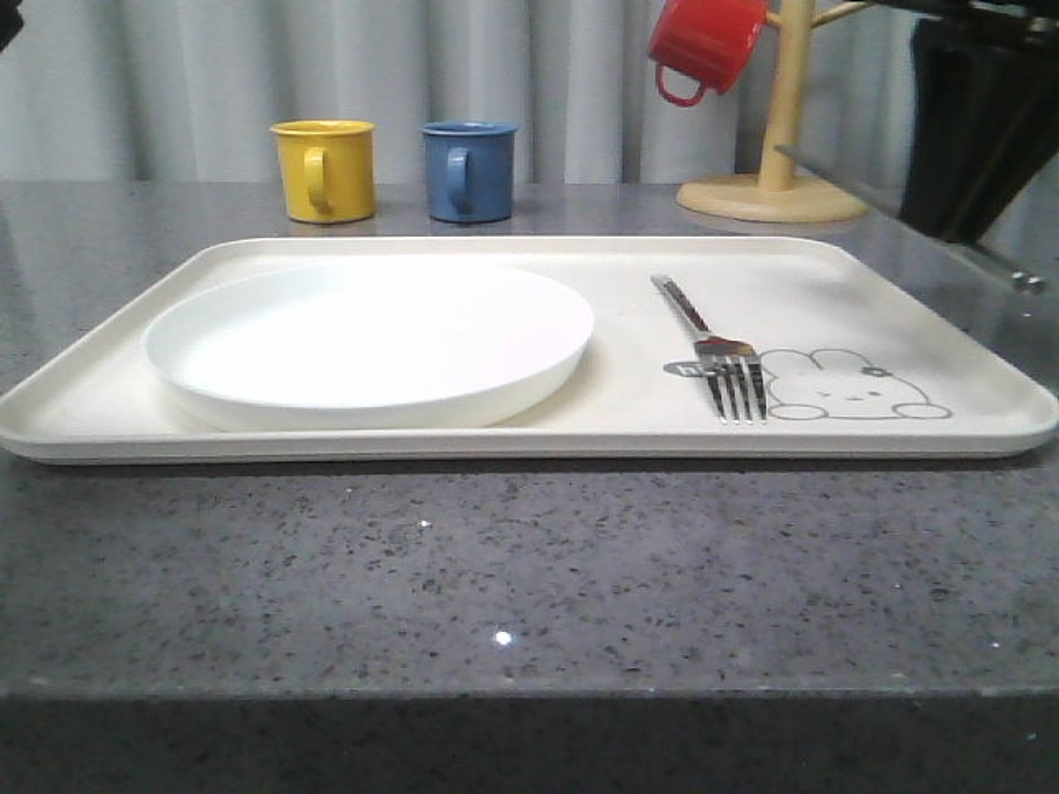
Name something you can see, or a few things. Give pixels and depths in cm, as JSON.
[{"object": "white round plate", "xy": [219, 349], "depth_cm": 36.4}, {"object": "yellow enamel mug", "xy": [326, 162], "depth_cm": 58.9}, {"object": "red enamel mug", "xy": [710, 42], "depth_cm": 60.8}, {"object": "blue enamel mug", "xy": [469, 161], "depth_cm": 59.3}]
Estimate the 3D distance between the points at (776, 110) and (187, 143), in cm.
57.0
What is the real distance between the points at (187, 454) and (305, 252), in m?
0.26
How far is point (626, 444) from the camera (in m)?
0.27
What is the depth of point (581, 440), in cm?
26.6
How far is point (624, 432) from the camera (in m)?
0.27
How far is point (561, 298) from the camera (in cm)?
38.4
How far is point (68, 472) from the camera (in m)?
0.27
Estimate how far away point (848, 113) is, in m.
0.80
